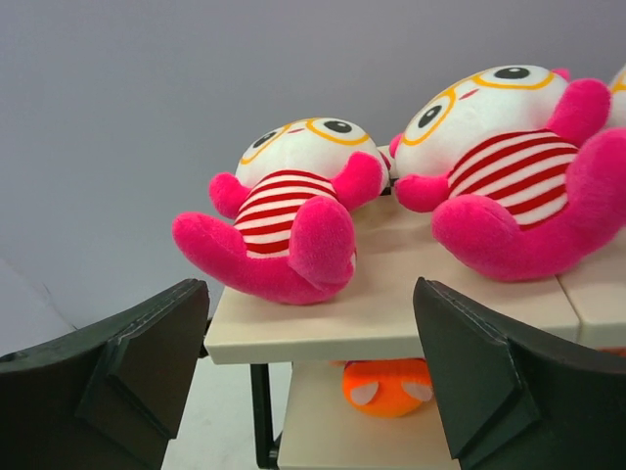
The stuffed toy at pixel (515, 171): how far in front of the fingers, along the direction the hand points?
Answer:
9.1 cm.
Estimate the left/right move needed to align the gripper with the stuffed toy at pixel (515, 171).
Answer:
Right by 12.4 cm.
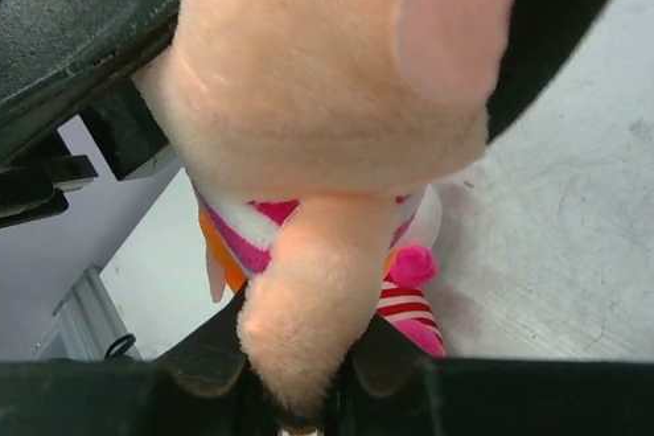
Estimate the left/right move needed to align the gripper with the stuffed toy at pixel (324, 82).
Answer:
Right by 0.6 cm.
